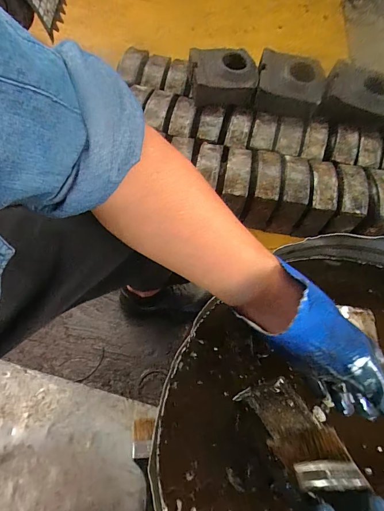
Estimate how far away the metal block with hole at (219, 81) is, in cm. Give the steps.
Edges: (190, 77), (258, 77)
True size: about 19.2 cm
Apparent size = 258 - 190 = 68 px
Focal length: about 320 px
Distance = focal length * true size / apparent size = 320 * 19.2 / 68 = 90.4 cm
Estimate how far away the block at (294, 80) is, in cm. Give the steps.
Edges: (259, 76), (324, 90)
True size: about 19.2 cm
Apparent size = sqrt((324 - 259)^2 + (90 - 76)^2) = 66 px
Distance = focal length * true size / apparent size = 320 * 19.2 / 66 = 93.1 cm
